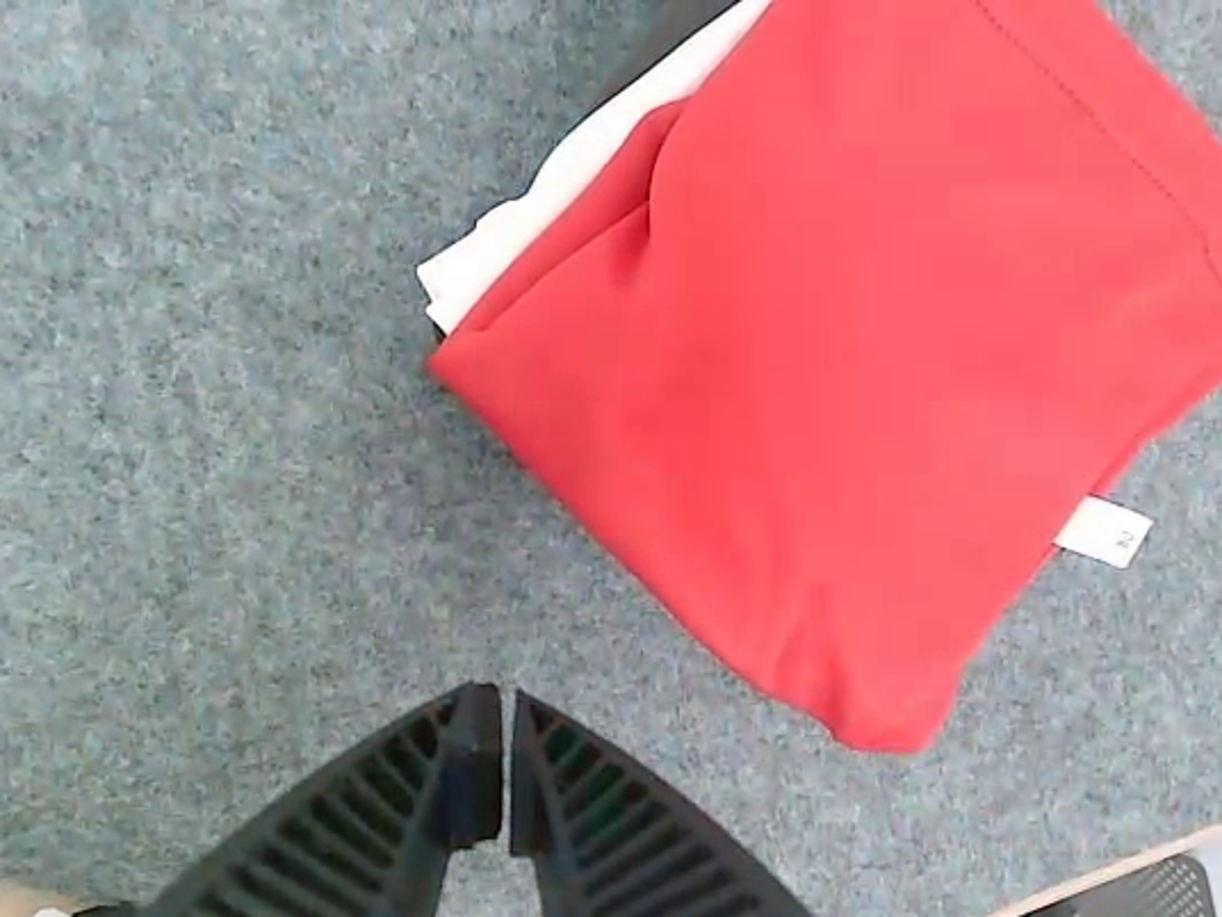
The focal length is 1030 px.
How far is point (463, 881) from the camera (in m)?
0.266
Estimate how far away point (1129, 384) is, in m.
0.243
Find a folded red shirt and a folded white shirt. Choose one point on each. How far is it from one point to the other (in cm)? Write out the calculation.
Folded red shirt: pixel (869, 343), depth ≈ 23.4 cm
Folded white shirt: pixel (527, 217), depth ≈ 24.4 cm
Offset in the image plane ≈ 8.4 cm
Depth offset = 24.4 - 23.4 = 1.0 cm
Distance = √(offset in the image plane² + depth offset²) = √(8.4² + 1.0²) = 8.5 cm
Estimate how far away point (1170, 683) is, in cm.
36.3
